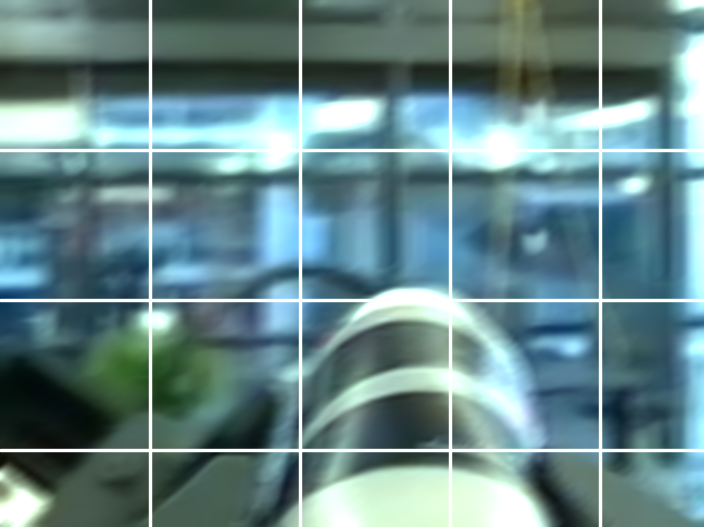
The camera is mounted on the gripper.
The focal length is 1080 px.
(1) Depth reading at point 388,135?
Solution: Approximately 4.8 metres
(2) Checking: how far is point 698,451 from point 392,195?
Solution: Approximately 1.8 metres
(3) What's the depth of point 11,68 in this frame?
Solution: Approximately 4.6 metres
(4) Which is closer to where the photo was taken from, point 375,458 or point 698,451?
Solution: Point 375,458
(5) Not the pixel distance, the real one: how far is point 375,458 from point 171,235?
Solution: Approximately 4.6 metres
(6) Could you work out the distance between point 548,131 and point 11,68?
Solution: Approximately 2.3 metres
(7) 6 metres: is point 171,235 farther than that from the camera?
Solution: No
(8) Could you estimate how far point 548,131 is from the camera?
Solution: Approximately 4.8 metres
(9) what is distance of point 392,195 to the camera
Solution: Approximately 4.7 metres
